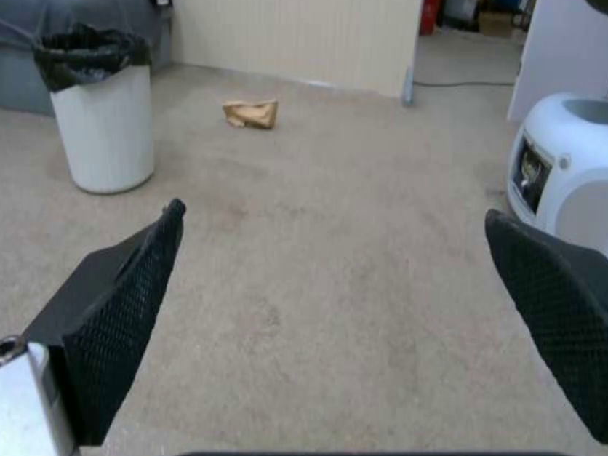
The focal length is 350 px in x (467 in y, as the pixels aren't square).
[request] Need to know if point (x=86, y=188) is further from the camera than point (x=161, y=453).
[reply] yes
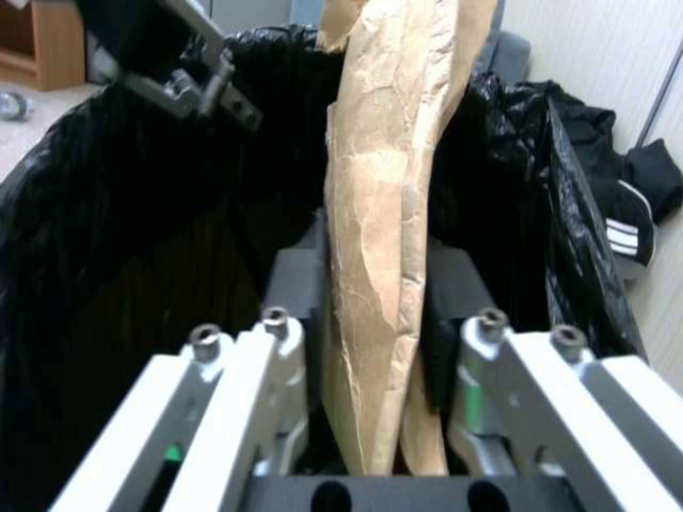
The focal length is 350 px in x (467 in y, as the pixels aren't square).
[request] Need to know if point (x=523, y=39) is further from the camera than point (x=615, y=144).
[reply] yes
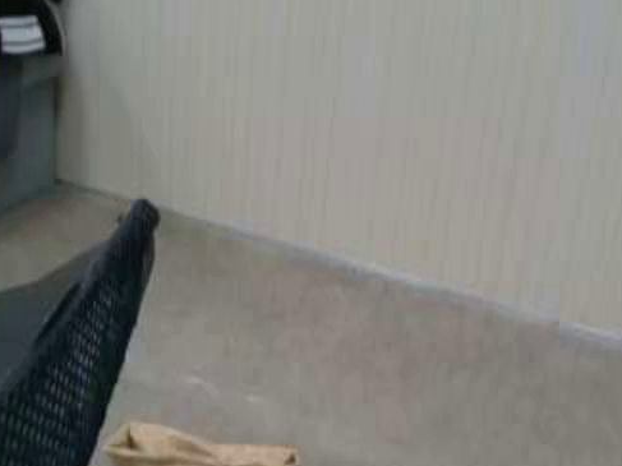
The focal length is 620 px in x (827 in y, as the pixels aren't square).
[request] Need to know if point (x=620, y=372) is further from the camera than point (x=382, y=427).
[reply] yes
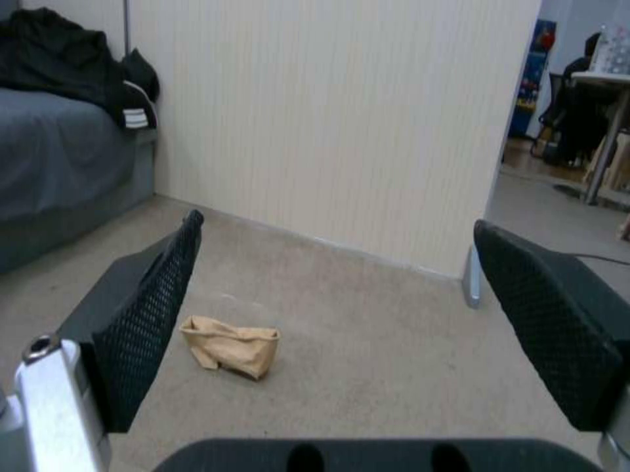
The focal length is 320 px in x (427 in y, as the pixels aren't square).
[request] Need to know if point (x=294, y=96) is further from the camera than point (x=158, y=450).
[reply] yes
